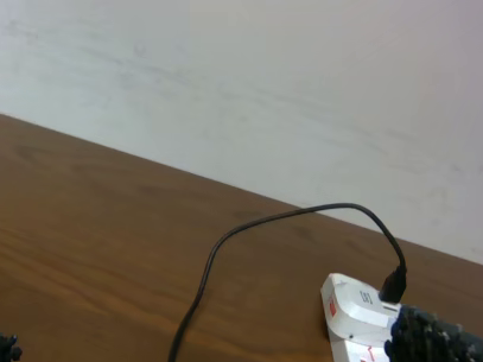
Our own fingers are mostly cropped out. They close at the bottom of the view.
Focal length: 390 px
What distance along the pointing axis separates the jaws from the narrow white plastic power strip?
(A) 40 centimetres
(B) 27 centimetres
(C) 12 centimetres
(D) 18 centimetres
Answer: (D)
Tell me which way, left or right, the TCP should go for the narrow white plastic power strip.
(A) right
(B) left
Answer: (A)
